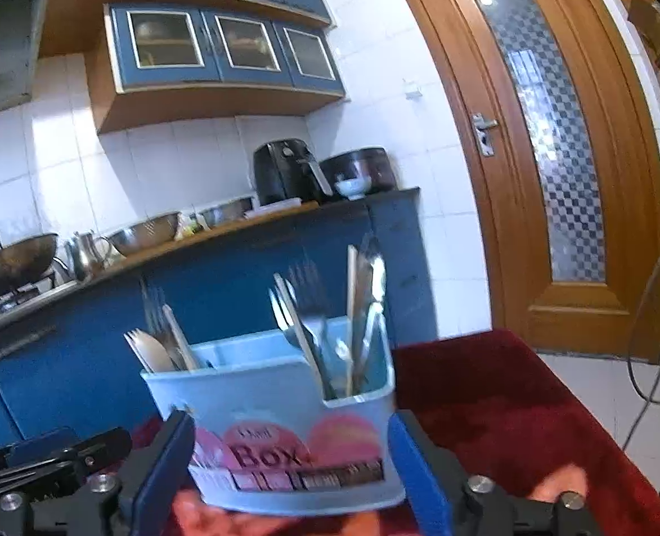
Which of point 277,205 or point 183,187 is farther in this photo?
point 183,187

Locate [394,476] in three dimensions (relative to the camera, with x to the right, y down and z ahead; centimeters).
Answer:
(5.3, 15.4, 22.4)

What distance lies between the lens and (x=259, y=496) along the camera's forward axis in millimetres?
234

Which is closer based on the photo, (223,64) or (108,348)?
(108,348)

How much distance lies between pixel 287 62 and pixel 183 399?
149.5cm

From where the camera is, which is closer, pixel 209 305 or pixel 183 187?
pixel 209 305

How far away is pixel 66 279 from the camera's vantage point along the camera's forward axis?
87.6 centimetres

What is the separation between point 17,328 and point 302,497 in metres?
0.606

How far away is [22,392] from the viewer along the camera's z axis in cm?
42.8

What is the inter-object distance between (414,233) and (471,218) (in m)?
0.275

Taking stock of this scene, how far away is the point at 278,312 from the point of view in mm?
279

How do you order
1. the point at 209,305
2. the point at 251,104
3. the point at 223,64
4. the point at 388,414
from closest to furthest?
the point at 388,414
the point at 209,305
the point at 223,64
the point at 251,104

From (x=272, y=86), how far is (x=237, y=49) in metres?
0.216

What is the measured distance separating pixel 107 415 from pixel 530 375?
0.754 metres

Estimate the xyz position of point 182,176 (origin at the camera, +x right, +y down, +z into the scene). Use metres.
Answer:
(-0.577, -0.389, 1.273)

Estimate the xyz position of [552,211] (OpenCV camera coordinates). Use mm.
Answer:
(913, -268, 1196)

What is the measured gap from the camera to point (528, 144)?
1.179 m

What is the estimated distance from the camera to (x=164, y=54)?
0.909 meters

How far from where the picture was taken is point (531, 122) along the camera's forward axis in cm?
114.3

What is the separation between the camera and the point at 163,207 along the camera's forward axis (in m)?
1.204

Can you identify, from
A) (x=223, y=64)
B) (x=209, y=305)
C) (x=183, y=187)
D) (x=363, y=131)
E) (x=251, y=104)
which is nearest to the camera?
(x=209, y=305)

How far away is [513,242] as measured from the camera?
52.64 inches

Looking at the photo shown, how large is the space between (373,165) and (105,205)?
1074 millimetres
